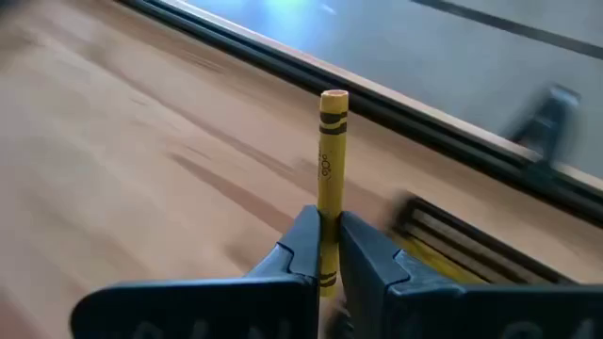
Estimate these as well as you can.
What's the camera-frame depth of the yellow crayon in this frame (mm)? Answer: 96
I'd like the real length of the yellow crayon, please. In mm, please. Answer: 70
